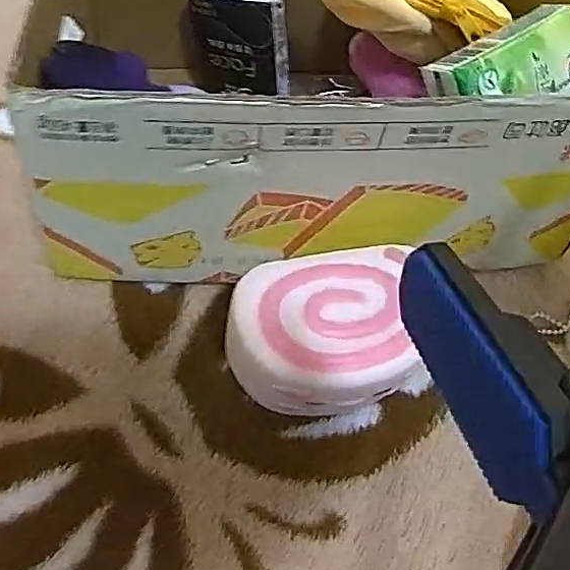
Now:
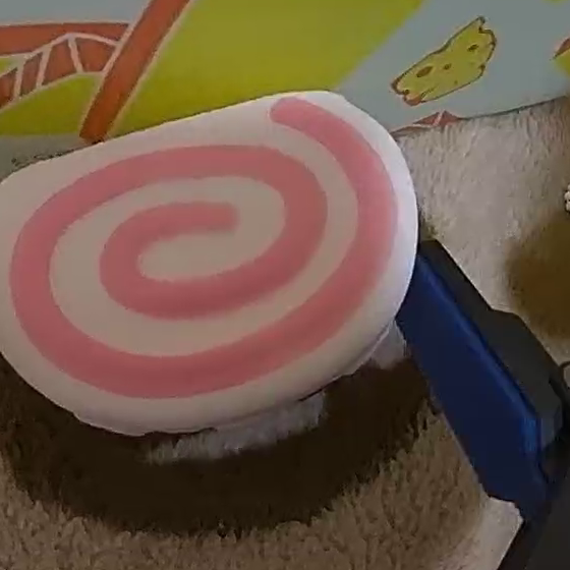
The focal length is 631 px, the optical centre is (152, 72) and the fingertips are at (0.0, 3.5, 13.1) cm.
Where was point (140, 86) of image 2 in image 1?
[323, 230]
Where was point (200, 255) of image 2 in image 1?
[348, 311]
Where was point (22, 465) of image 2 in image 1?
[209, 432]
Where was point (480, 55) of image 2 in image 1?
[485, 235]
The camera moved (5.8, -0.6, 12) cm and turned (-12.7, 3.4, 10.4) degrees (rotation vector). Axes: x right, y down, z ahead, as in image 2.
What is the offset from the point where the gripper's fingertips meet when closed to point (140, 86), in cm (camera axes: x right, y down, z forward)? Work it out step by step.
Match in image 1: (323, 230)
Lens distortion: too large to triangulate
Estimated depth ≈ 11.7 cm
Right of the camera = (x - centre x) · depth / focal length = (140 - 152) · 11.7 / 631 = -0.2 cm
Down from the camera = (y - centre y) · depth / focal length = (86 - 72) · 11.7 / 631 = 0.3 cm
Offset = (right, down, depth) - fingertips = (-0.2, 0.3, 11.7) - (0.0, 3.5, 13.1) = (-0.2, -3.2, -1.4) cm
Between the fingers? no
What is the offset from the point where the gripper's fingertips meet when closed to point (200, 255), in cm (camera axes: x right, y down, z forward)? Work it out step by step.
Match in image 1: (348, 311)
Lens distortion: too large to triangulate
Estimated depth ≈ 9.7 cm
Right of the camera = (x - centre x) · depth / focal length = (200 - 152) · 9.7 / 631 = 0.7 cm
Down from the camera = (y - centre y) · depth / focal length = (255 - 72) · 9.7 / 631 = 2.8 cm
Offset = (right, down, depth) - fingertips = (0.7, 2.8, 9.7) - (0.0, 3.5, 13.1) = (0.7, -0.7, -3.4) cm
Between the fingers? maybe
